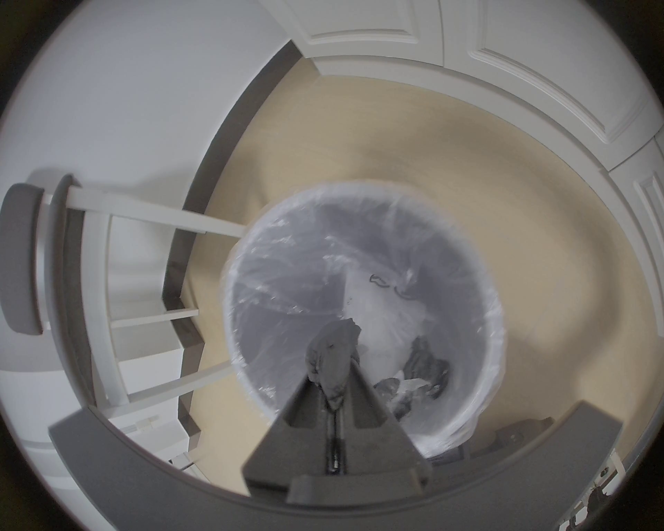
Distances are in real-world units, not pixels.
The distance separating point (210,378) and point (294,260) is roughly 37.6 centimeters.
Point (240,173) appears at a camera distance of 52.9 centimeters.
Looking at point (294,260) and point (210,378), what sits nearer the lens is point (294,260).
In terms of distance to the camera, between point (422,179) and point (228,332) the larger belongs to point (422,179).
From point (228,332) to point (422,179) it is 40.2 centimeters.
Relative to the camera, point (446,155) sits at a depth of 28.7 centimeters.
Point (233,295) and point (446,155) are 43.5 centimeters apart.
